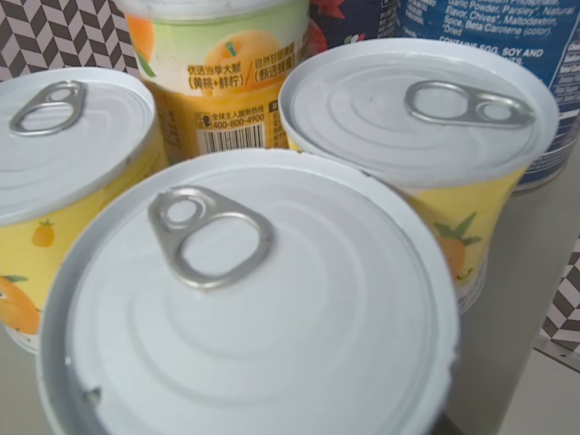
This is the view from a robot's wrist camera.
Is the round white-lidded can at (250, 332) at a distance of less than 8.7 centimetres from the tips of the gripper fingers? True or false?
true

